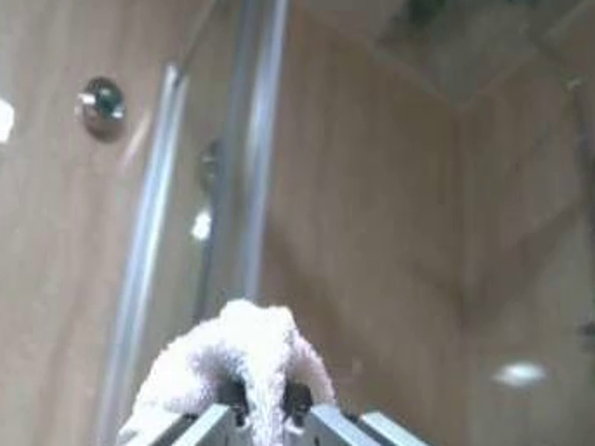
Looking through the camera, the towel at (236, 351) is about 8.1 in away.
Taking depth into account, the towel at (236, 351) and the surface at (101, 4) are 44.6 in apart.
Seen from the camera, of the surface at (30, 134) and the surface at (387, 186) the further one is the surface at (387, 186).
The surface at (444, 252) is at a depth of 51.6 in.
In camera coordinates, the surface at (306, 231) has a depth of 44.6 in.
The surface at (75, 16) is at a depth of 45.0 in.
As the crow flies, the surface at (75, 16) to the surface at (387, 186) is 28.9 in.
